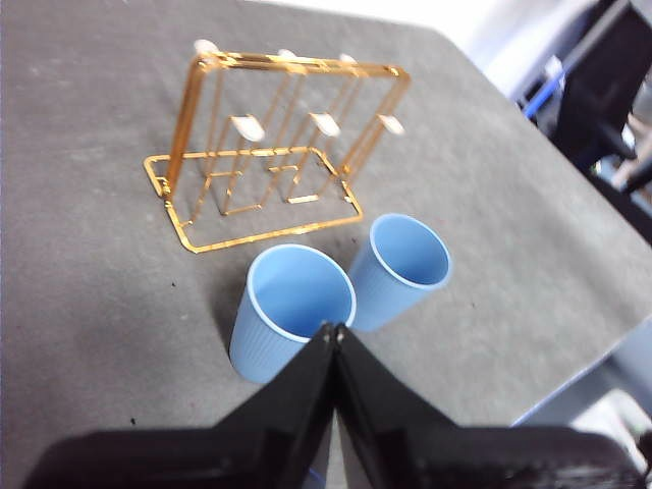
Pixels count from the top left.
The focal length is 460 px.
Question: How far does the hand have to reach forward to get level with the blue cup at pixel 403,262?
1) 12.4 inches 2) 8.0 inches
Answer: 1

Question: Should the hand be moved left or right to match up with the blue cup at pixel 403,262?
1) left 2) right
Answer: 2

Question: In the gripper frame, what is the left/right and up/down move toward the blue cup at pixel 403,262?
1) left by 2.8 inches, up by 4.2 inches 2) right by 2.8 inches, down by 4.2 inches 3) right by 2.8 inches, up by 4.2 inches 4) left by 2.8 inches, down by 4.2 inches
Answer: 2

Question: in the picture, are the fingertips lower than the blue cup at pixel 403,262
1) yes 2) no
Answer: 1

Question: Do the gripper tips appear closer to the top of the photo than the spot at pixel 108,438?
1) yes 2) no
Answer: 1

